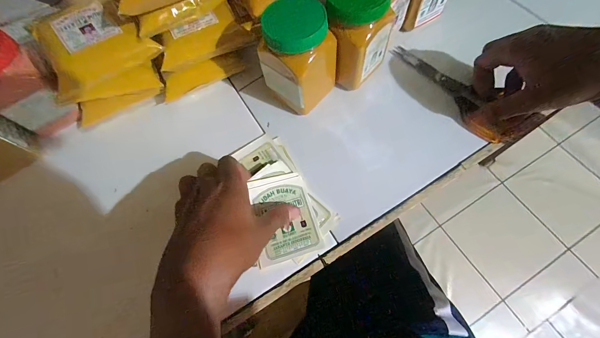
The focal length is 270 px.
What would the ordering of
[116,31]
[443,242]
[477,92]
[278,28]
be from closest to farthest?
[278,28]
[116,31]
[477,92]
[443,242]

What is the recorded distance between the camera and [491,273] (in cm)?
91.2

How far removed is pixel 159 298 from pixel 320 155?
201 millimetres

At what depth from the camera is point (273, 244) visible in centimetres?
27.6

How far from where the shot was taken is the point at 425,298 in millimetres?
411

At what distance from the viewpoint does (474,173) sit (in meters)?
1.108

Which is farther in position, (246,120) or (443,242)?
(443,242)

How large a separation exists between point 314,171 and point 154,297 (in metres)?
0.185

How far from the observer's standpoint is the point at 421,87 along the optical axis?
0.349 meters

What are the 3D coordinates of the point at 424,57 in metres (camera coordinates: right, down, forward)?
(0.160, -0.144, 0.351)

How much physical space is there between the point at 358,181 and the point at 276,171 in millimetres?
91

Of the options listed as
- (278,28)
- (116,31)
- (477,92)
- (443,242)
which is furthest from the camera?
(443,242)

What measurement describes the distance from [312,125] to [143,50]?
20.8cm

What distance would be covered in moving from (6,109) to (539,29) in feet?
1.834

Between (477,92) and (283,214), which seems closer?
(283,214)

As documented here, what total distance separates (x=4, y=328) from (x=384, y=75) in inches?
21.70

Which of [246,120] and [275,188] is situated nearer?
[275,188]

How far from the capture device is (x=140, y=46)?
0.986 ft

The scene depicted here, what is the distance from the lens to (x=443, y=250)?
3.197 ft

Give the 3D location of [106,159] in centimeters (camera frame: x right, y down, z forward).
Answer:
(-22.8, -1.1, 32.1)

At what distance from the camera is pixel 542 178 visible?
968 mm

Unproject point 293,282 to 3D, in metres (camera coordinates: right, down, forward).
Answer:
(-0.006, 0.109, 0.262)

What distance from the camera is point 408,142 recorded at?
0.314 m
